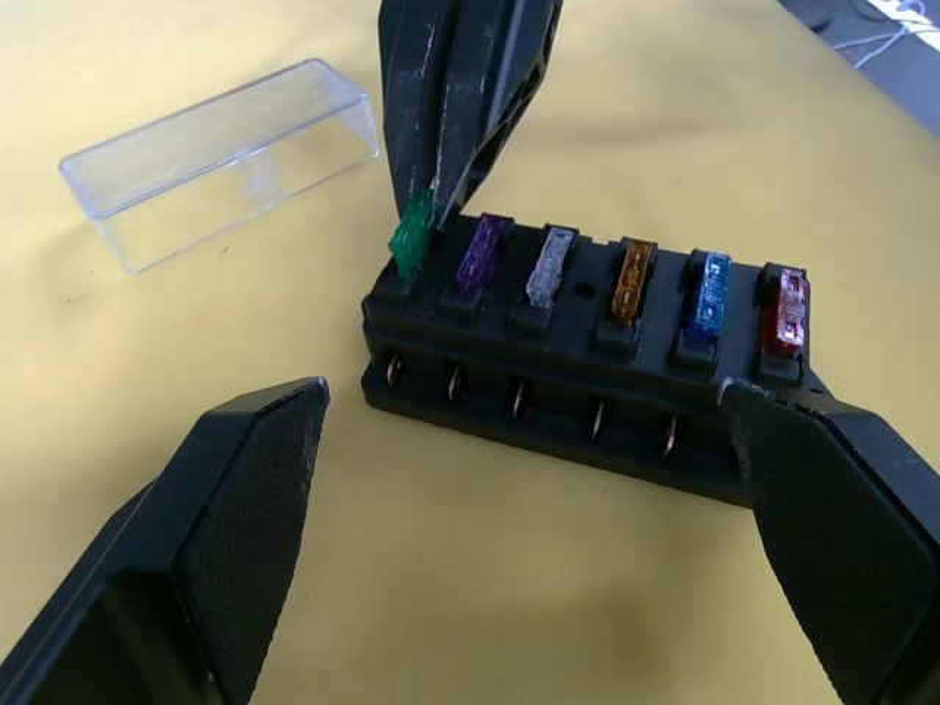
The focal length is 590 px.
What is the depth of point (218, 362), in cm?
15.2
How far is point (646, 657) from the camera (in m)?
0.106
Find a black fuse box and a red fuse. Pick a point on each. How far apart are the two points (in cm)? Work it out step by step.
Black fuse box: pixel (560, 381), depth: about 12.1 cm
Red fuse: pixel (785, 312), depth: about 11.6 cm
Gap in the image plane: about 4.6 cm
Depth gap = 12.1 - 11.6 = 0.5 cm
Distance = sqrt(gap in the image plane^2 + depth gap^2) = sqrt(4.6^2 + 0.5^2) = 4.6 cm
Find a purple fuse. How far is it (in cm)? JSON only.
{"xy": [478, 268], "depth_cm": 12.5}
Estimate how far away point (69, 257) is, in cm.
17.4
